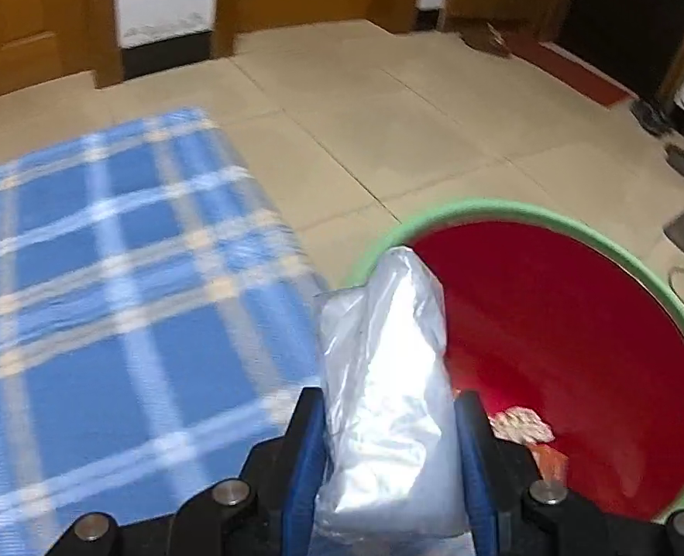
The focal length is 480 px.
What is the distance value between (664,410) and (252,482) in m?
0.298

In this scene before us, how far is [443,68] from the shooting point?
1784 mm

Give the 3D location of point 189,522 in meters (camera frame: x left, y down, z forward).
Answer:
(0.026, 0.040, 0.069)

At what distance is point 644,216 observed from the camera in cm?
127.8

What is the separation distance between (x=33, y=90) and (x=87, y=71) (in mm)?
225

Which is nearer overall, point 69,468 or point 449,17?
point 69,468

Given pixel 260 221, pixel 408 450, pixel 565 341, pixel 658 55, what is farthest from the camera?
pixel 658 55

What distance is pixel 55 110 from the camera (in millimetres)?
1312

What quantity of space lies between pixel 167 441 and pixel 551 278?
11.37 inches

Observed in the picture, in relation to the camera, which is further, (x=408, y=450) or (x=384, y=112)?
(x=384, y=112)

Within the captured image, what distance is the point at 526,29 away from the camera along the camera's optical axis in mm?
2334

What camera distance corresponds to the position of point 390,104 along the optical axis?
1.508 metres

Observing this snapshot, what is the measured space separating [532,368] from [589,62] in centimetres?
257.6

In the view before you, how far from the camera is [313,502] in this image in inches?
3.50

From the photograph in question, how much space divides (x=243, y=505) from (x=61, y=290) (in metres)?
0.191

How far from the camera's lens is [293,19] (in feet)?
6.187

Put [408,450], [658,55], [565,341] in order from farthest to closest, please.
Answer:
1. [658,55]
2. [565,341]
3. [408,450]

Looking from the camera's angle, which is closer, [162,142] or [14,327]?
[14,327]

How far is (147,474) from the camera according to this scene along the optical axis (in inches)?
6.38

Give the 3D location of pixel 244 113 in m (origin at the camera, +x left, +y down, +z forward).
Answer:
(0.305, -0.497, 1.371)

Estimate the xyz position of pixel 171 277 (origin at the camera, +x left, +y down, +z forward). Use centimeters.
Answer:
(8.5, 0.0, 22.7)

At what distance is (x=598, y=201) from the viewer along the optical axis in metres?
1.286

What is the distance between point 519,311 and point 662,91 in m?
2.283
